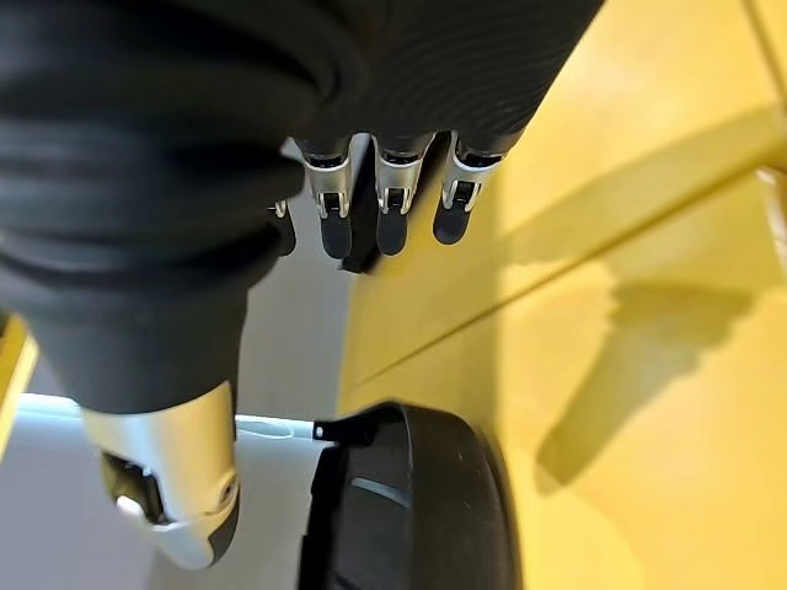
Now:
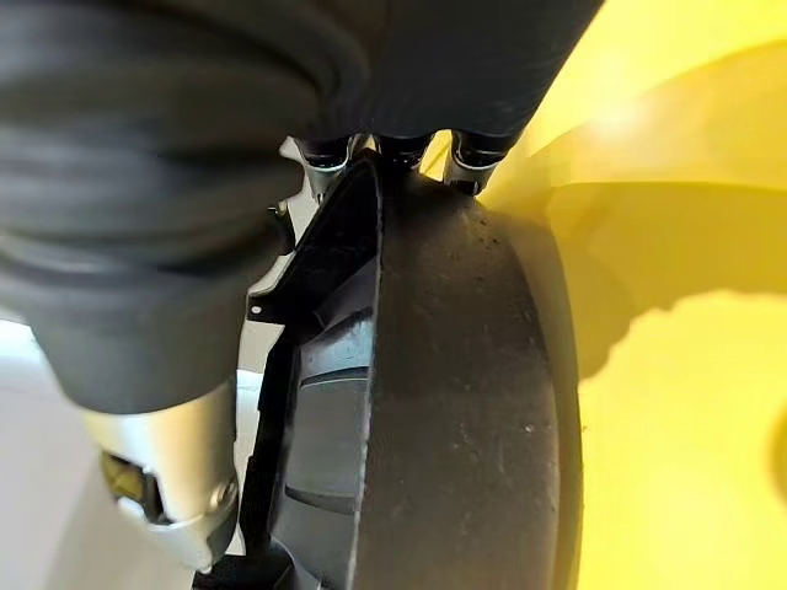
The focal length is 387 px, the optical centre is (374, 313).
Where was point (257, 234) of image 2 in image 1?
on the gripper
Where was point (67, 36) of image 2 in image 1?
on the gripper
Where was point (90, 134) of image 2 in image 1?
on the gripper
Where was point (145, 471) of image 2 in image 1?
on the gripper
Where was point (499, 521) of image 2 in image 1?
out of view
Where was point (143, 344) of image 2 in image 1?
on the gripper
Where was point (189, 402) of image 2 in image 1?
on the gripper
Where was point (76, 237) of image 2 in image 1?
on the gripper
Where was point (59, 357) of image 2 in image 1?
on the gripper
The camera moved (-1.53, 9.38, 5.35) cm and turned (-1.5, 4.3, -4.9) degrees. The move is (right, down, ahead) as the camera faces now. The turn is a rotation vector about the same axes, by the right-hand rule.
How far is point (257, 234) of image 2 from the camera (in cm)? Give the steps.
Same point in image 1: it moves with the camera, so can't triangulate
Estimated depth ~ 6.2 cm
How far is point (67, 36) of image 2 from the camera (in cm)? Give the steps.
Same point in image 1: it moves with the camera, so can't triangulate
Estimated depth ~ 3.5 cm
